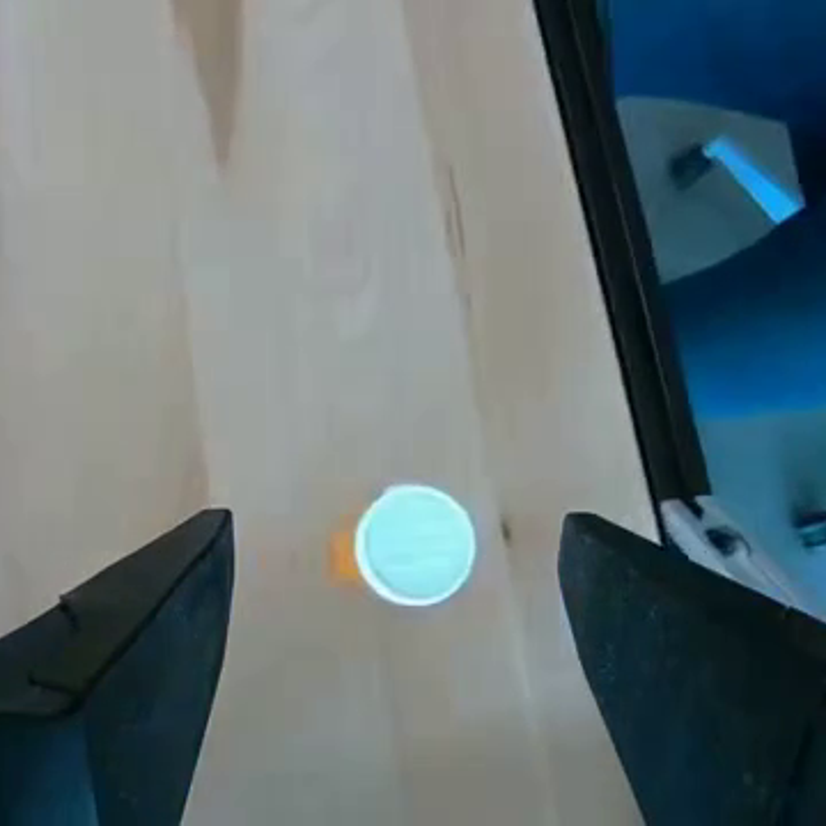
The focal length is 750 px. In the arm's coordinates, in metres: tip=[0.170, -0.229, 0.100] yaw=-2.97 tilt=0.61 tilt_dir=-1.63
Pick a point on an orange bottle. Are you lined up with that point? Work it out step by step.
Orange bottle: at (416, 547)
Spot straight below the gripper: (316, 579)
Offset right in the picture: about 0.014 m
Offset up in the picture: about 0.005 m
Picture right, in the arm's axes = (cos(yaw), sin(yaw)) = (cos(-2.97), sin(-2.97)) = (-0.985, -0.171)
Picture up, in the arm's axes = (-sin(yaw), cos(yaw)) = (0.171, -0.985)
Move = offset right * picture right + offset up * picture up = 0.014 * (-0.985, -0.171) + 0.005 * (0.171, -0.985) = (-0.013, -0.007) m
Goal = tip + move = (0.170, -0.229) + (-0.013, -0.007) = (0.157, -0.236) m
Length of the move = sqrt((-0.013)^2 + (-0.007)^2) = 0.015 m
Lined up (within 0.02 m)? 0.015 < 0.02, so yes
